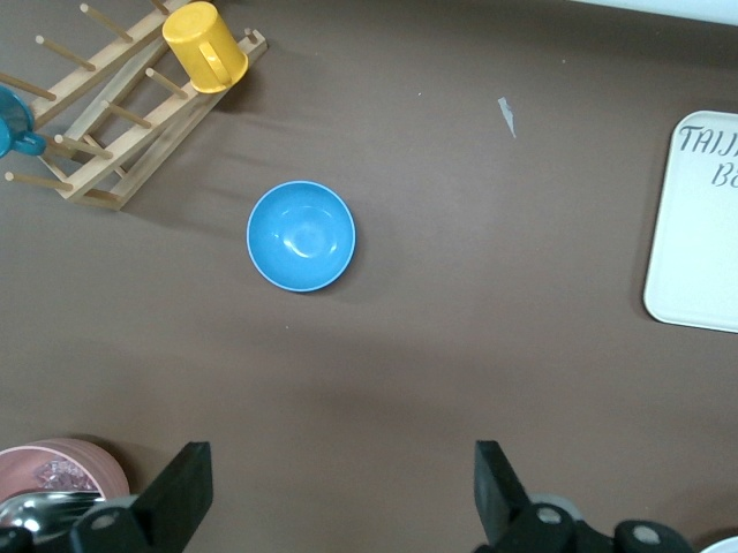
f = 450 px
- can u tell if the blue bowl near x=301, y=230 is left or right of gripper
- left
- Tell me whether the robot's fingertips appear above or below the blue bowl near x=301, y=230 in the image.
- The robot's fingertips appear below the blue bowl near x=301, y=230 in the image.
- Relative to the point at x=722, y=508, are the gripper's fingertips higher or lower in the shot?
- The gripper's fingertips are higher in the shot.
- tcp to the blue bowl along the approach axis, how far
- Approx. 42.6 cm.
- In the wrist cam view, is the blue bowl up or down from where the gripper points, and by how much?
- Target offset 9.1 cm up.
